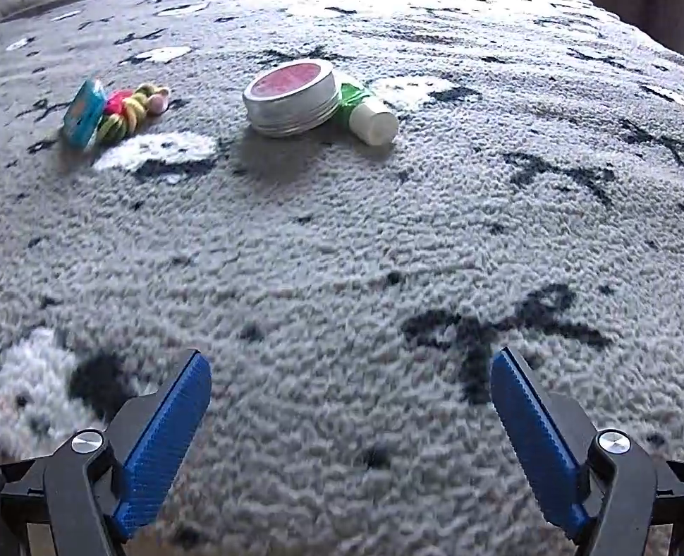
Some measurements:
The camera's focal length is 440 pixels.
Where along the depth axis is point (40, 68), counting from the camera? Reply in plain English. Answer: Close to 455 mm.
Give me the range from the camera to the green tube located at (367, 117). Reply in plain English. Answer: The camera is 264 mm from the green tube located at (367, 117).
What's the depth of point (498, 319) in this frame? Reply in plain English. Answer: It's about 170 mm away.
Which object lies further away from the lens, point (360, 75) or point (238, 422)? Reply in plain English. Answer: Point (360, 75) is the more distant one.
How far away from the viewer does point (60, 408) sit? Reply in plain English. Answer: That's 142 mm.
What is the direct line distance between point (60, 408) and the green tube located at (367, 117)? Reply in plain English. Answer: I'd say 236 mm.
